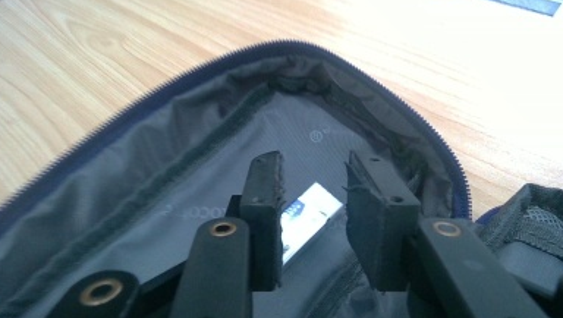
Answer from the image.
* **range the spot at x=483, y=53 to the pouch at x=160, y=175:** 8.4 inches
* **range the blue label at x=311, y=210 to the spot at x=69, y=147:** 6.3 inches
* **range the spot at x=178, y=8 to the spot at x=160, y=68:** 3.1 inches
